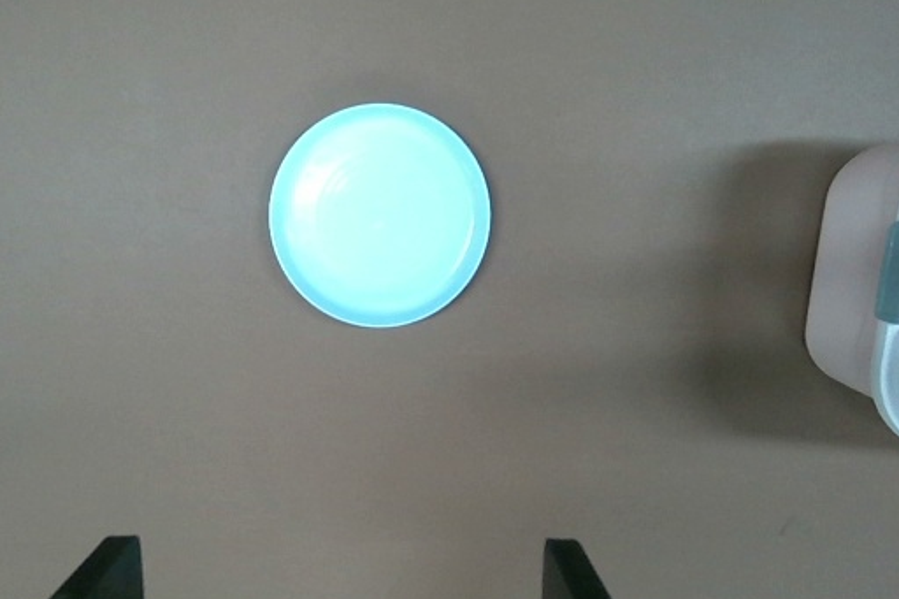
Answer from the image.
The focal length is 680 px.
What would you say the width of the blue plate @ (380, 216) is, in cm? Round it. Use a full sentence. Side to side, the width of the blue plate @ (380, 216) is about 18 cm.
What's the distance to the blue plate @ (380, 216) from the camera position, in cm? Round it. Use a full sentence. The z-distance from the camera to the blue plate @ (380, 216) is 58 cm.
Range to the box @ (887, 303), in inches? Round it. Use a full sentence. The camera is separated from the box @ (887, 303) by 17 in.
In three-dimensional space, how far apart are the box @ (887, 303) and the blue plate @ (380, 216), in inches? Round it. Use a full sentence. As the crow flies, the box @ (887, 303) to the blue plate @ (380, 216) is 14 in.
